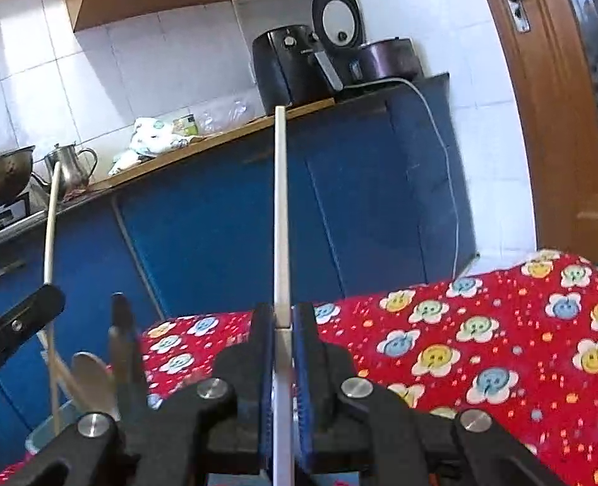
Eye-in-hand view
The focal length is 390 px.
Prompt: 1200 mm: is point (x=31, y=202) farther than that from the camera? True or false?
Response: false

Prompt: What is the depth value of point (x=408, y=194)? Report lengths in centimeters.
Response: That's 122.3 cm.

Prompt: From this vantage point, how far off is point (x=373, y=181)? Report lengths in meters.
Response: Estimated at 1.112 m.

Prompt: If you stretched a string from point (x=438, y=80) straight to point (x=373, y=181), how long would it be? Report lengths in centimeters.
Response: About 55.8 cm, straight-line.

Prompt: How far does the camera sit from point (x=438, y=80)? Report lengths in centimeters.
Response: Approximately 130.1 cm.

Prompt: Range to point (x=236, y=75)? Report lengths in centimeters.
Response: 134.6 cm, roughly.

